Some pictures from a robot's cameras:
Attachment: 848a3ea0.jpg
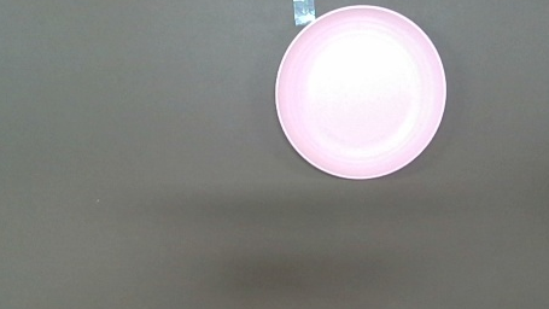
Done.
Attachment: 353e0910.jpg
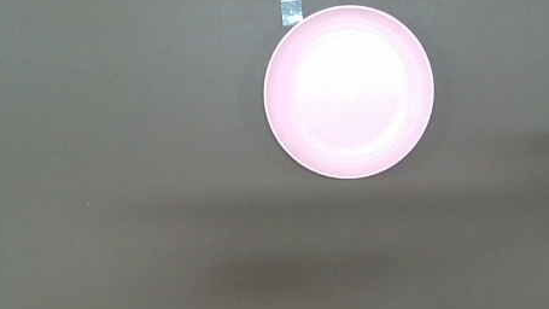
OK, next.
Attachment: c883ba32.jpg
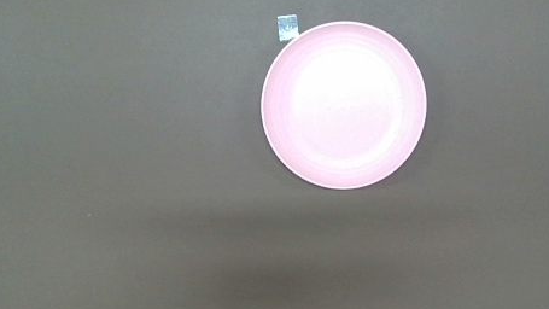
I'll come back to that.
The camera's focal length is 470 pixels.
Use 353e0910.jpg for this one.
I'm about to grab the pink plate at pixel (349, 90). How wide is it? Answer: 19.9 cm
